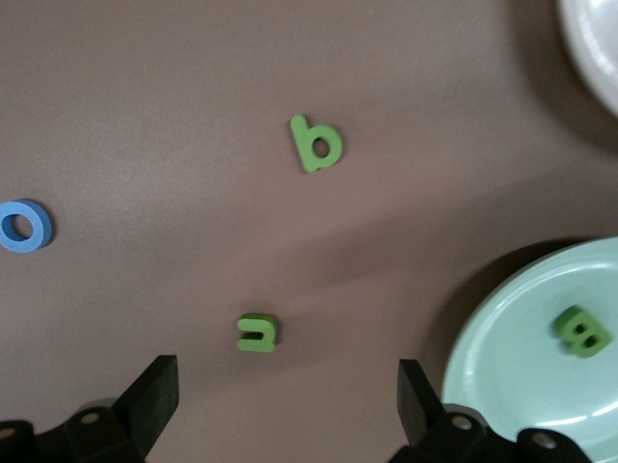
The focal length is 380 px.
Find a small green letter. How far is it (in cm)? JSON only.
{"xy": [305, 134], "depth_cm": 21.1}
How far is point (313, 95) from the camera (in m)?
0.213
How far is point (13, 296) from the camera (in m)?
0.247
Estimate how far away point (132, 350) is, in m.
0.255
